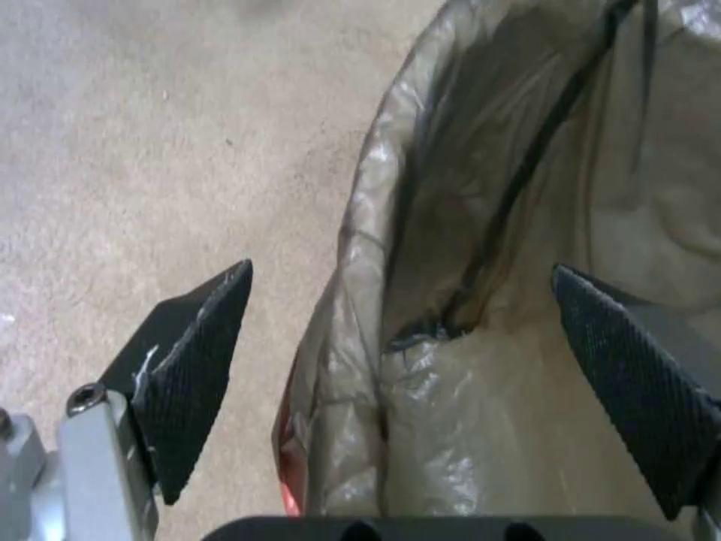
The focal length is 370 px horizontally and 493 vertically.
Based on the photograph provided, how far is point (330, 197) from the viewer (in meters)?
0.363

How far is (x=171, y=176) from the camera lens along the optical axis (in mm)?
324

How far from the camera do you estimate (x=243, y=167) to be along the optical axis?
346 mm

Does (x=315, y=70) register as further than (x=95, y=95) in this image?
Yes

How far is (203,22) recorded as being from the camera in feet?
1.288

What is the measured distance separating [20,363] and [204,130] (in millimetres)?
197

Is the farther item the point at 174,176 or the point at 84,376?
the point at 174,176

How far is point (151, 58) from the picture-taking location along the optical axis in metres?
0.360

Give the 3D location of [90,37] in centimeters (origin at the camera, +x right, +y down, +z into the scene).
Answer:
(-25.9, -17.2, 35.0)

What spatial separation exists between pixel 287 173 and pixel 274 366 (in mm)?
144

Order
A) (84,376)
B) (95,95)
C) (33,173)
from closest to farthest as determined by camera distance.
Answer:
1. (84,376)
2. (33,173)
3. (95,95)

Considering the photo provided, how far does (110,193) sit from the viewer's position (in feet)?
0.999

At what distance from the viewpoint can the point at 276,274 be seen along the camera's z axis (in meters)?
0.318

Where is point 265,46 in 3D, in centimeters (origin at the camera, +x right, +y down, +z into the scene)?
(-10.4, -18.9, 40.4)

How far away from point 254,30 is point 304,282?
0.775 feet

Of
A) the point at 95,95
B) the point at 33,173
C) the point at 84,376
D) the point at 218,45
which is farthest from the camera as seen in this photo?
the point at 218,45

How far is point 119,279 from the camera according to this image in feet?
0.930

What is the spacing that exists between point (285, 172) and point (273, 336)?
127 mm

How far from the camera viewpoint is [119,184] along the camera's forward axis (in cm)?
30.9

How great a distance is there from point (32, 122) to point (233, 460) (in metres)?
0.273

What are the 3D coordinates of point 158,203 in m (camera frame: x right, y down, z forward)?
(-0.172, -0.047, 0.312)

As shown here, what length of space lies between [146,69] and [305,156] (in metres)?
0.165
